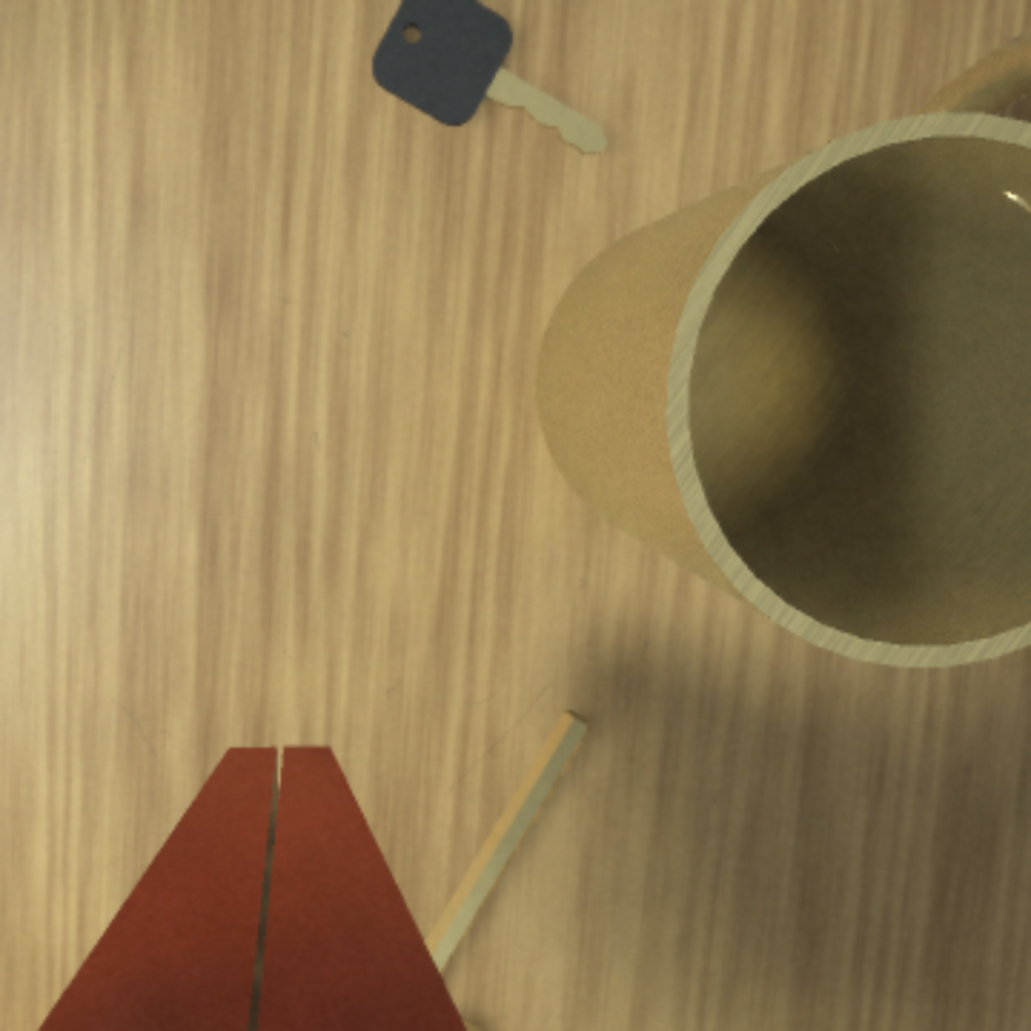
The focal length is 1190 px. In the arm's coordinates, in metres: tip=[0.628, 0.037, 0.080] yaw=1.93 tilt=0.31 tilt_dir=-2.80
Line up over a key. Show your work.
Key: pixel (468, 70)
Going straight down, the gripper lands at: (301, 642)
Error right in the picture ~ 0.036 m
Error up in the picture ~ 0.127 m
Picture right, in the arm's axes = (cos(yaw), sin(yaw)) = (cos(1.93), sin(1.93)) = (-0.352, 0.936)
Picture up, in the arm's axes = (-sin(yaw), cos(yaw)) = (-0.936, -0.352)
Move = error right * picture right + error up * picture up = 0.036 * (-0.352, 0.936) + 0.127 * (-0.936, -0.352) = (-0.132, -0.011) m
Goal = tip + move = (0.628, 0.037) + (-0.132, -0.011) = (0.496, 0.026) m
Length of the move = sqrt((-0.132)**2 + (-0.011)**2) = 0.132 m
Lined up before the move (within 0.02 m)? 0.132 >= 0.02, so no
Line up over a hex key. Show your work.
Hex key: pixel (505, 837)
Going straight down, the gripper lands at: (301, 642)
Error right in the picture ~ 0.046 m
Error up in the picture ~ -0.044 m
Picture right, in the arm's axes = (cos(yaw), sin(yaw)) = (cos(1.93), sin(1.93)) = (-0.352, 0.936)
Picture up, in the arm's axes = (-sin(yaw), cos(yaw)) = (-0.936, -0.352)
Move = error right * picture right + error up * picture up = 0.046 * (-0.352, 0.936) + (-0.044) * (-0.936, -0.352) = (0.025, 0.059) m
Goal = tip + move = (0.628, 0.037) + (0.025, 0.059) = (0.653, 0.096) m
Length of the move = sqrt(0.025**2 + 0.059**2) = 0.064 m
Lined up before the move (within 0.02 m)? 0.064 >= 0.02, so no
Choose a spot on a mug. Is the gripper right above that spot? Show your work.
Mug: pixel (900, 370)
Going straight down, the gripper lands at: (301, 642)
Error right in the picture ~ 0.124 m
Error up in the picture ~ 0.063 m
Picture right, in the arm's axes = (cos(yaw), sin(yaw)) = (cos(1.93), sin(1.93)) = (-0.352, 0.936)
Picture up, in the arm's axes = (-sin(yaw), cos(yaw)) = (-0.936, -0.352)
Move = error right * picture right + error up * picture up = 0.124 * (-0.352, 0.936) + 0.063 * (-0.936, -0.352) = (-0.103, 0.094) m
Goal = tip + move = (0.628, 0.037) + (-0.103, 0.094) = (0.525, 0.131) m
Length of the move = sqrt((-0.103)**2 + 0.094**2) = 0.139 m
Lined up (within 0.02 m)? 0.139 >= 0.02, so no
